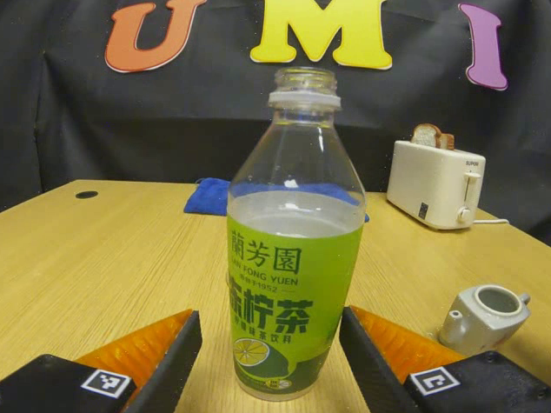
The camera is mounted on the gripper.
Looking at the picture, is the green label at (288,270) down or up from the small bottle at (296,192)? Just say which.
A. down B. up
A.
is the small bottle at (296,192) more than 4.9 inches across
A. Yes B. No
B.
